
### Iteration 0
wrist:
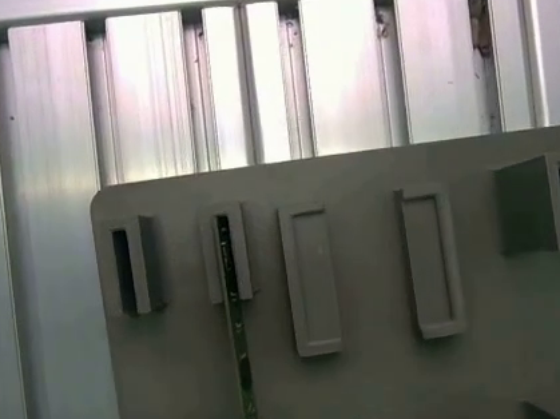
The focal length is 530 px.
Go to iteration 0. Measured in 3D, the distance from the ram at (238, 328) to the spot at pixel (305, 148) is 3.1 inches.

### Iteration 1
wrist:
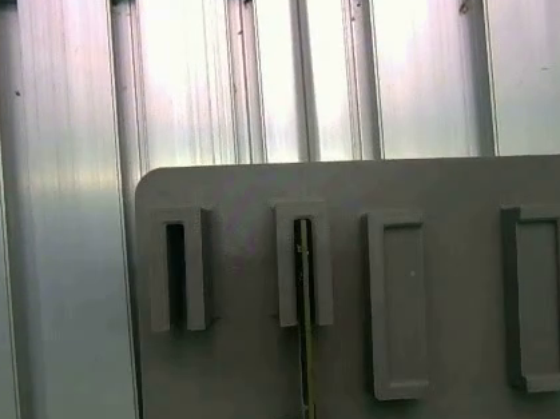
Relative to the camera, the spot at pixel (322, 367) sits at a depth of 6.6 inches.
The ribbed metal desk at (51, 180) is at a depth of 7.0 inches.
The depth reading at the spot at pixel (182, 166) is 7.1 inches.
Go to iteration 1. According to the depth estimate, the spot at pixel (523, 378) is 6.4 inches from the camera.

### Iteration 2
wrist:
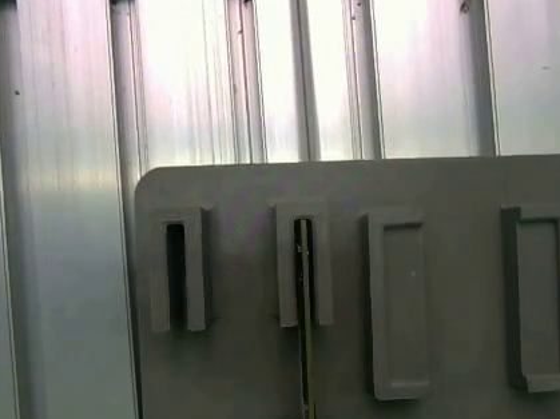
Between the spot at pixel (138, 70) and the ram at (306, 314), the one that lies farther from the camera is the spot at pixel (138, 70).
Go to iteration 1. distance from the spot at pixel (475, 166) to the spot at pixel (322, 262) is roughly 2.5 inches

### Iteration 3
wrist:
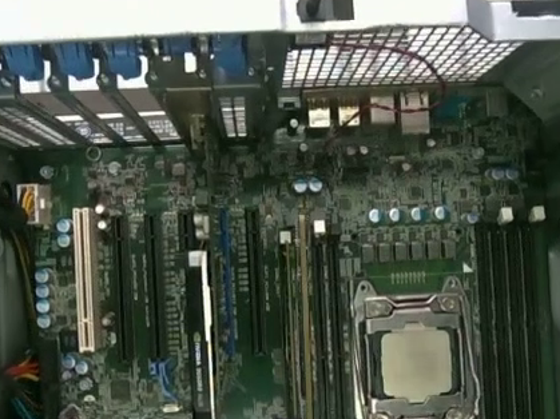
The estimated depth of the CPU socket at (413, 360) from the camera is 12.6 inches.
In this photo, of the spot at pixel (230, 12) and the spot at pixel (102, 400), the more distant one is the spot at pixel (102, 400).
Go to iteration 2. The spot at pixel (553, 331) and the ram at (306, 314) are 3.2 inches apart.

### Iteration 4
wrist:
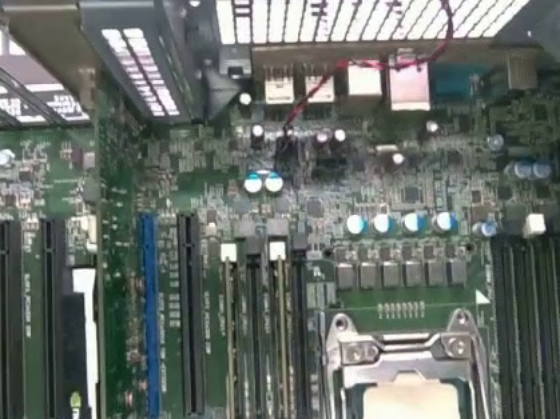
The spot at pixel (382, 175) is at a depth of 9.8 inches.
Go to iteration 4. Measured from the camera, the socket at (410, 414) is 9.0 inches away.
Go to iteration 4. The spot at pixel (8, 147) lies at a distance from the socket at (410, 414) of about 8.7 inches.
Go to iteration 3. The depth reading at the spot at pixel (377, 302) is 12.9 inches.
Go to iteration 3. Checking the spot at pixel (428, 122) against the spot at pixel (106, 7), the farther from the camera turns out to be the spot at pixel (428, 122).
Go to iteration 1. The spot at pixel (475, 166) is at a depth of 6.9 inches.
